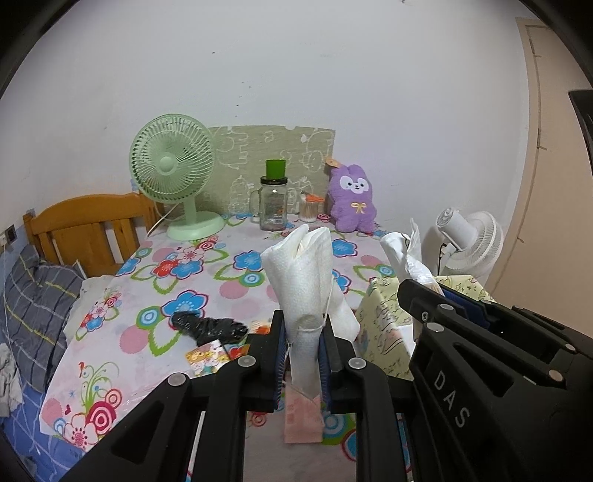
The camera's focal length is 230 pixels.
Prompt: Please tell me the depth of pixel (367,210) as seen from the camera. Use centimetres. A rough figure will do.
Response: 62cm.

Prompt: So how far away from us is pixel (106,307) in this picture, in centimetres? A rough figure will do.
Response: Its depth is about 31cm.

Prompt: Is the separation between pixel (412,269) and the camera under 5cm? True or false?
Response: False

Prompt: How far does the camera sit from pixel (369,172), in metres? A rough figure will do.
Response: The depth is 0.70m.

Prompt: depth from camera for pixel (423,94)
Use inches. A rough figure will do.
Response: I'd estimate 22in.

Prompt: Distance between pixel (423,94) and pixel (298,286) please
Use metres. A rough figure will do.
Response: Around 0.86m.

